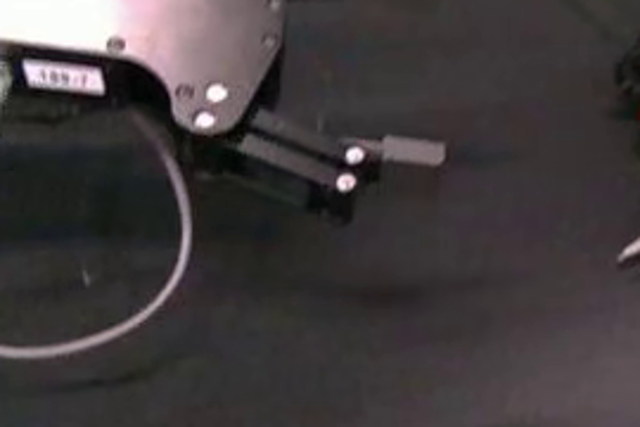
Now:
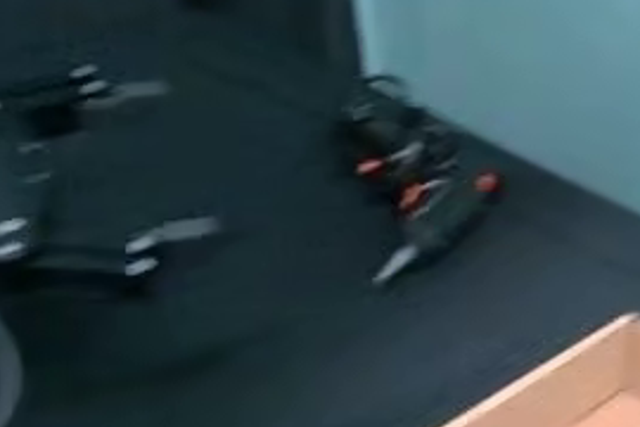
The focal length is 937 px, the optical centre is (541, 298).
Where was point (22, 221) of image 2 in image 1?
[229, 92]
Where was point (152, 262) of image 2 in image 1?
[355, 180]
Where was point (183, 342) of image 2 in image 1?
[388, 261]
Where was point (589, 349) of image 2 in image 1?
out of view
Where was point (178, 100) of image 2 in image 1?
out of view
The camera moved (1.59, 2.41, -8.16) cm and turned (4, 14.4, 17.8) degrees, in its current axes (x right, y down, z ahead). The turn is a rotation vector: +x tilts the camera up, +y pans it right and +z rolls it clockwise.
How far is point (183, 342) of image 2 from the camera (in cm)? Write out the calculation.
Match in image 1: (388, 261)
Lens distortion: small
With the camera's turn undone = (388, 261) rotated by (-4, -14.4, -17.8) degrees = (140, 416)
Parallax in y = 416 − 342 = 74 px
Pixels from centre = 416 − 298 = 118 px
Depth = (focal length × move down − pixels from centre × move ahead) ÷ parallax = (937 × 2.41 − 118 × (-8.16)) ÷ 74 = (2258.17 − (-962.88)) ÷ 74 = 3221.05 ÷ 74 = 43.5 cm
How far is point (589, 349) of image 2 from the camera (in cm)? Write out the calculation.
Match in image 1: out of view, so can't triangulate
Depth ≈ 39.5 cm
